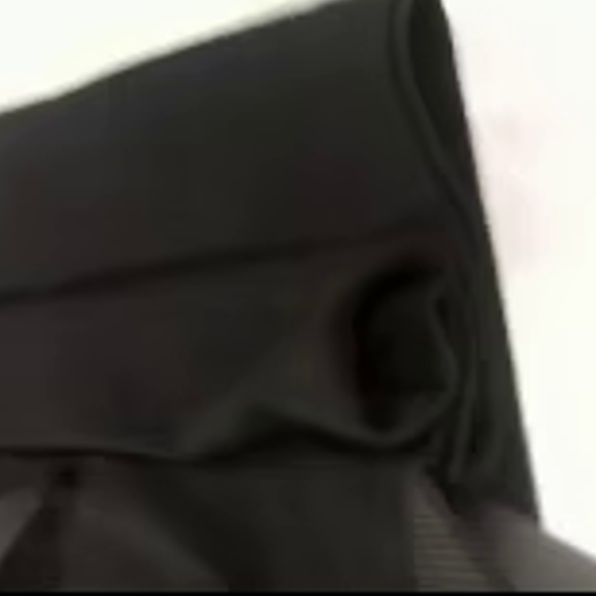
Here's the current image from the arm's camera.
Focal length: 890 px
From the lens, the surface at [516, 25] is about 18.0 cm away.
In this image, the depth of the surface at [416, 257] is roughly 20.5 cm.
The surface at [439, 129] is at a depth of 19.5 cm.
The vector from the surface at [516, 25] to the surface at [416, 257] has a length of 5.4 cm.
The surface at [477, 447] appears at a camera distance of 20.9 cm.
